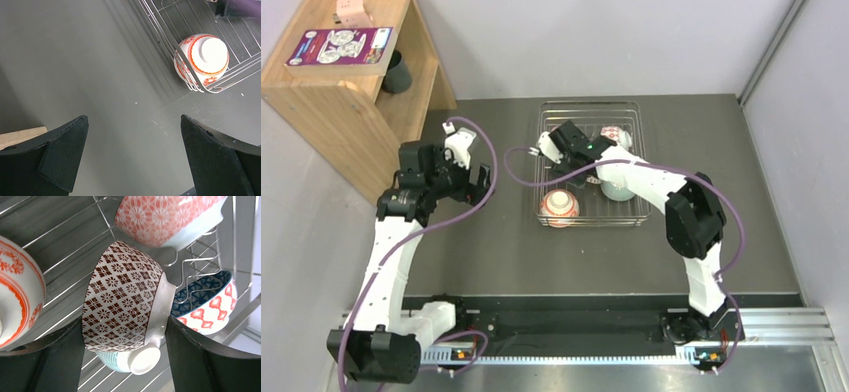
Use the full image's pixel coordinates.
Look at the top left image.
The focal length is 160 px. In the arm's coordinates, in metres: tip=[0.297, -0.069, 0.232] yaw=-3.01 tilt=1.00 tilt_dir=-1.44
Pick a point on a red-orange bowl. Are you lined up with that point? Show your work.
Red-orange bowl: pixel (202, 57)
Where the gripper would land if lowered vertically: (133, 118)
Gap right in the image ≈ 0.125 m
Gap up in the image ≈ 0.113 m
Image right, in the arm's axes = (cos(yaw), sin(yaw)) = (cos(-3.01), sin(-3.01)) = (-0.991, -0.131)
Image up, in the arm's axes = (-sin(yaw), cos(yaw)) = (0.131, -0.991)
Move = gap right × image right + gap up × image up = 0.125 × (-0.991, -0.131) + 0.113 × (0.131, -0.991) = (-0.109, -0.128) m
New position = tip + move = (0.297, -0.069) + (-0.109, -0.128) = (0.188, -0.197) m
Length of the move = √((-0.109)² + (-0.128)²) = 0.168 m
Lined up (within 0.02 m)? 0.168 ≥ 0.02, so no
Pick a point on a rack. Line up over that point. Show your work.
Rack: pixel (163, 33)
Where the gripper would land if lowered vertically: (133, 118)
Gap right in the image ≈ 0.069 m
Gap up in the image ≈ 0.201 m
Image right, in the arm's axes = (cos(yaw), sin(yaw)) = (cos(-3.01), sin(-3.01)) = (-0.991, -0.131)
Image up, in the arm's axes = (-sin(yaw), cos(yaw)) = (0.131, -0.991)
Move = gap right × image right + gap up × image up = 0.069 × (-0.991, -0.131) + 0.201 × (0.131, -0.991) = (-0.042, -0.208) m
New position = tip + move = (0.297, -0.069) + (-0.042, -0.208) = (0.255, -0.277) m
Length of the move = √((-0.042)² + (-0.208)²) = 0.212 m
Lined up to begin with (within 0.02 m)? 0.212 ≥ 0.02, so no
